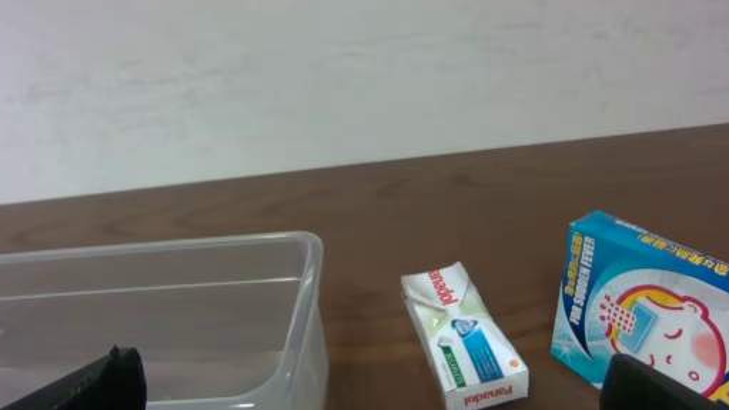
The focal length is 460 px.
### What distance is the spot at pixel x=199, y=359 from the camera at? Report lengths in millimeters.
339

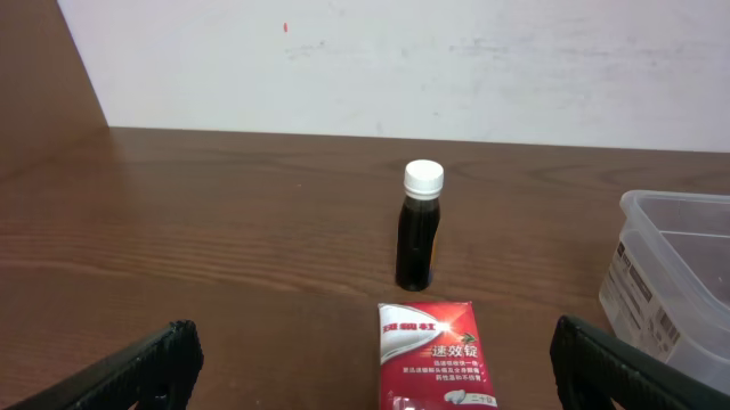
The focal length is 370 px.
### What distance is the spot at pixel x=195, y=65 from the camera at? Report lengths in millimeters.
587

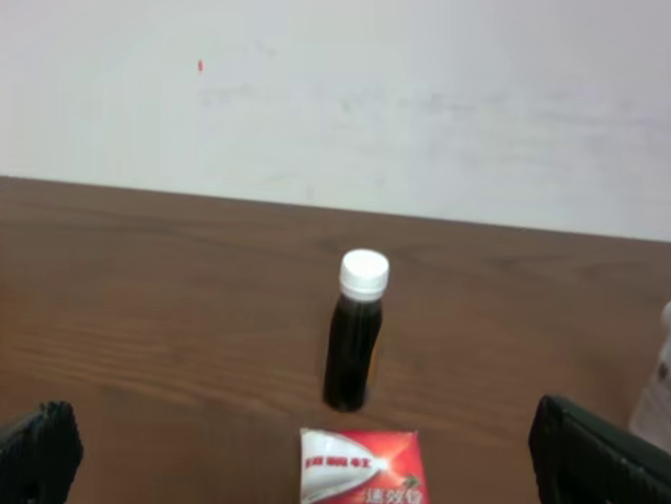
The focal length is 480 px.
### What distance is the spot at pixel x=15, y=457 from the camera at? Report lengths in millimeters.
71

